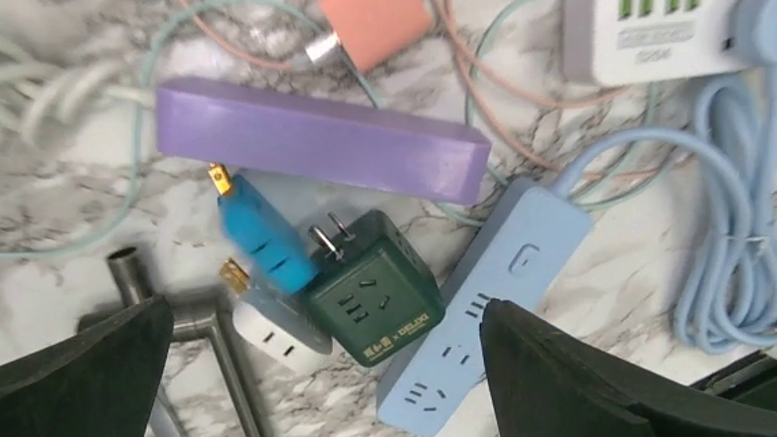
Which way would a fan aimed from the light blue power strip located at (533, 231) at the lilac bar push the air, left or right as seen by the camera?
left
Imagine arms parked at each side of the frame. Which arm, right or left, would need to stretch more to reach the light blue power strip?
left
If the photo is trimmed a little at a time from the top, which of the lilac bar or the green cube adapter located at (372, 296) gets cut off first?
the lilac bar
